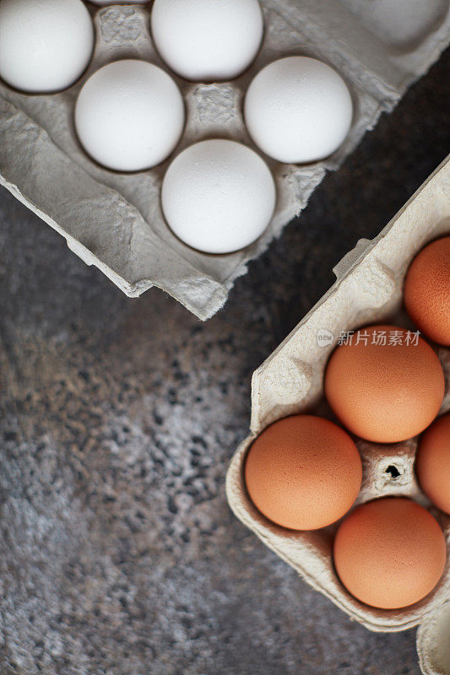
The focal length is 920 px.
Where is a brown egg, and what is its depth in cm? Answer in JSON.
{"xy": [303, 472], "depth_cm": 33.6}
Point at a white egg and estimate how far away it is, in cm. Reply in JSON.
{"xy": [218, 196], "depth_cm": 35.0}
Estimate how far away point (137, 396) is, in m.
0.39
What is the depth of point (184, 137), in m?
0.38
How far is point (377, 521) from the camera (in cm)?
34.4
